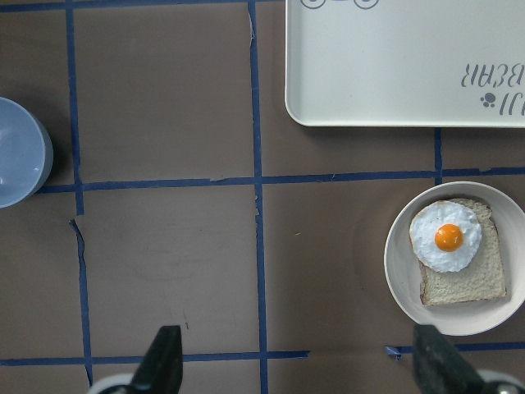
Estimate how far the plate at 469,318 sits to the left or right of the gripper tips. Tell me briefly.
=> Measured left/right from the fingertips, the plate at 469,318 sits 260 mm to the right.
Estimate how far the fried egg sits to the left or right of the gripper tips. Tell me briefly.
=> Measured left/right from the fingertips, the fried egg sits 215 mm to the right.
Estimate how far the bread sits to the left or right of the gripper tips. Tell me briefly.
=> Measured left/right from the fingertips, the bread sits 269 mm to the right.
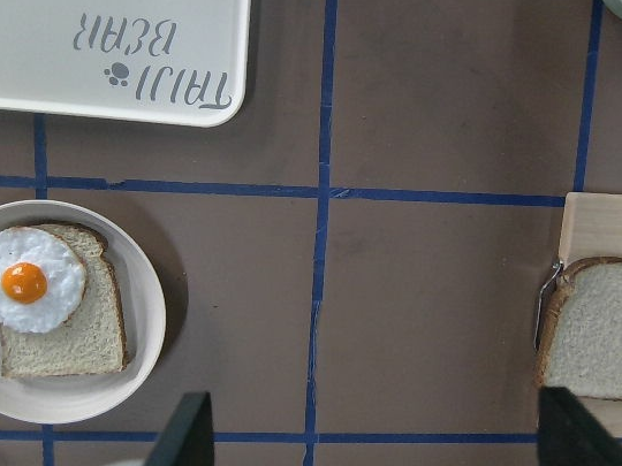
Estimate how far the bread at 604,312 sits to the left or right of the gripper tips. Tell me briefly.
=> Measured left/right from the fingertips, the bread at 604,312 sits 236 mm to the right.
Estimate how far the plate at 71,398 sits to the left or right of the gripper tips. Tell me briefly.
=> Measured left/right from the fingertips, the plate at 71,398 sits 247 mm to the left.
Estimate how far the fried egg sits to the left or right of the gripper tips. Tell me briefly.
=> Measured left/right from the fingertips, the fried egg sits 263 mm to the left.
